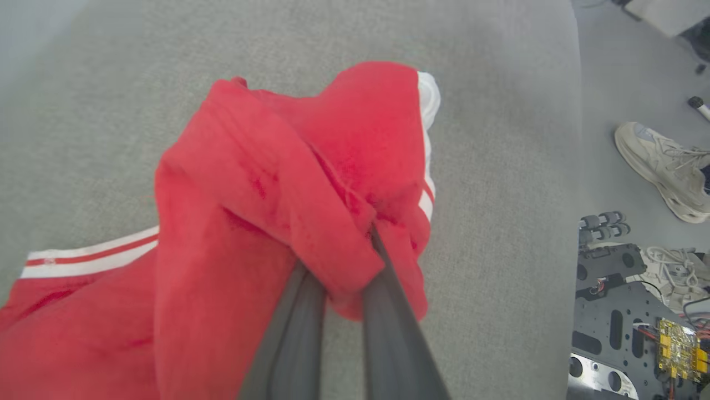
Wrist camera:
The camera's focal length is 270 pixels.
Find the distance between the point at (85, 184) and the point at (130, 29).
a. 15.0 centimeters
b. 10.5 centimeters
c. 7.4 centimeters
d. 21.2 centimeters

a. 15.0 centimeters

Which has the larger distance to the camera, the point at (480, 211) or the point at (602, 343)?
a. the point at (480, 211)
b. the point at (602, 343)

b. the point at (602, 343)

Do you think the point at (85, 184) or the point at (533, 271) is closer to the camera?
a. the point at (533, 271)
b. the point at (85, 184)

b. the point at (85, 184)

Who's closer to the camera, the point at (492, 154) or the point at (412, 28)?
a. the point at (492, 154)
b. the point at (412, 28)

a. the point at (492, 154)

camera to the point at (130, 29) distance pls
a. 22.8 centimeters
b. 10.4 centimeters
c. 4.7 centimeters

a. 22.8 centimeters

